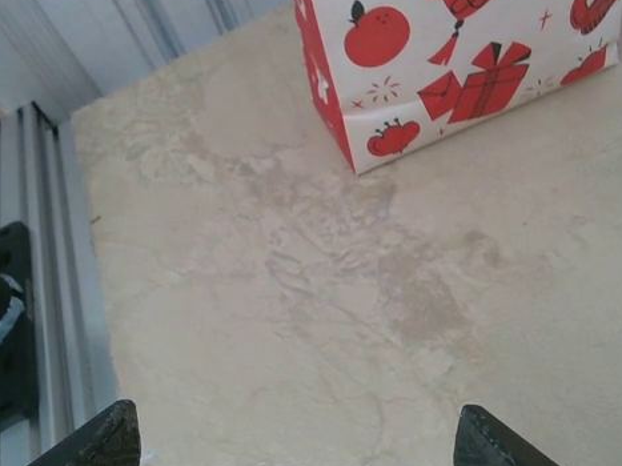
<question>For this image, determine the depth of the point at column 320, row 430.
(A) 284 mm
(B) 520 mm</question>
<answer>(A)</answer>
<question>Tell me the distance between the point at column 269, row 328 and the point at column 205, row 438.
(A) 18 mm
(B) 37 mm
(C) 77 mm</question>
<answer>(C)</answer>
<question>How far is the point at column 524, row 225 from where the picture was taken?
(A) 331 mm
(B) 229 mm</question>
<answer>(A)</answer>
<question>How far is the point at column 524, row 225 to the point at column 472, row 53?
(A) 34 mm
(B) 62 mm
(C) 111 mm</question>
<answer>(C)</answer>
